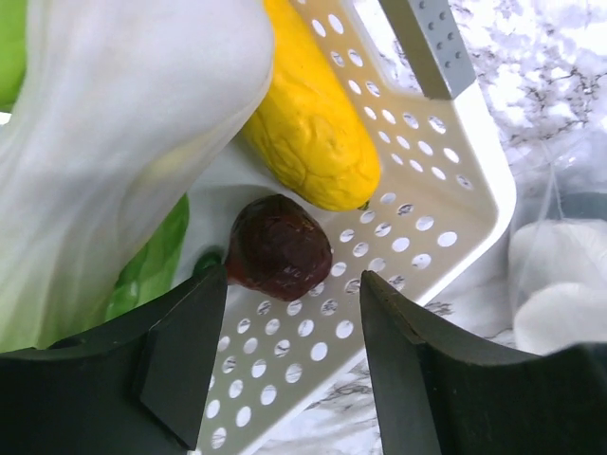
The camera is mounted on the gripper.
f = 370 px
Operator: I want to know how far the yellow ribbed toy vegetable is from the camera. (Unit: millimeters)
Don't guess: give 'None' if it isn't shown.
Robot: 144mm
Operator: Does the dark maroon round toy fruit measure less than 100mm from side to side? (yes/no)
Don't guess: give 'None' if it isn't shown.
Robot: yes
